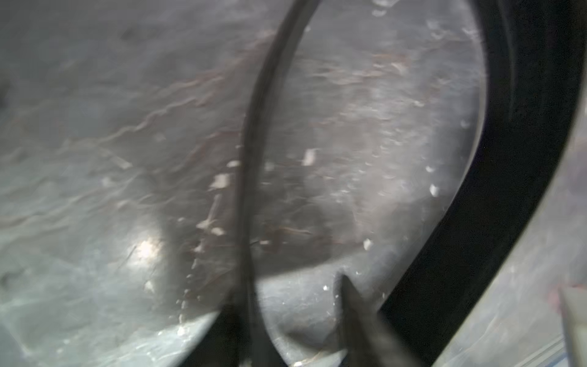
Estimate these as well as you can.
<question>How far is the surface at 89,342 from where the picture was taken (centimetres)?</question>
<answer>7.8 centimetres</answer>
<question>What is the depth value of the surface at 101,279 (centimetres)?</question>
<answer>7.3 centimetres</answer>
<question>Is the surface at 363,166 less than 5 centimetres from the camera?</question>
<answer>no</answer>
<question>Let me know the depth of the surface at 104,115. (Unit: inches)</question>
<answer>2.4 inches</answer>
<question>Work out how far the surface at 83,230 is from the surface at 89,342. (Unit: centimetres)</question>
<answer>4.4 centimetres</answer>
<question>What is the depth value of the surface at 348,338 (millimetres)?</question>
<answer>80 millimetres</answer>
